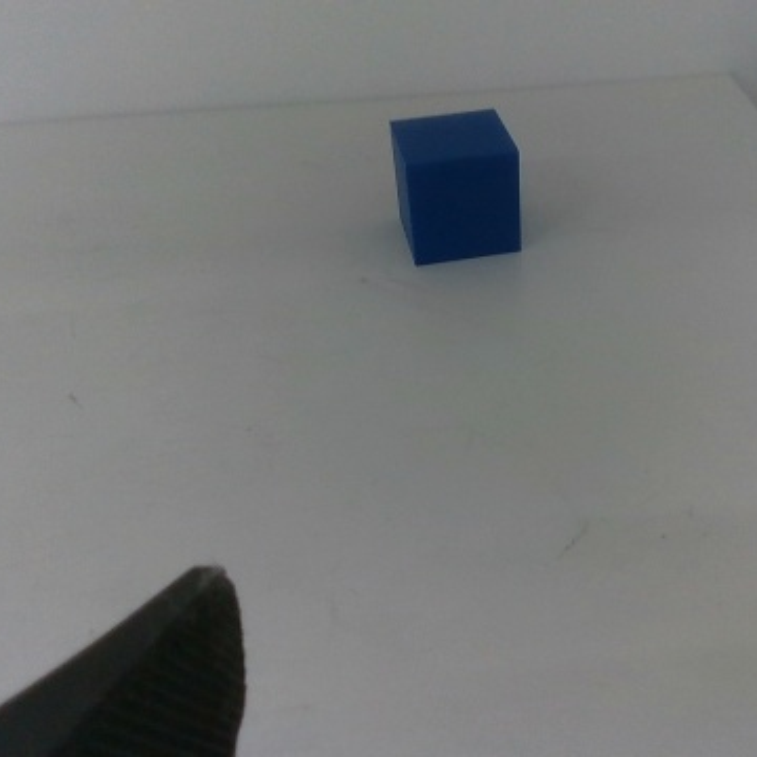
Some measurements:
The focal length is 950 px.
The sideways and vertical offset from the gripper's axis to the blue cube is 1.7 centimeters left and 0.1 centimeters up.
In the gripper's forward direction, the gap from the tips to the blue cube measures 33.0 centimeters.
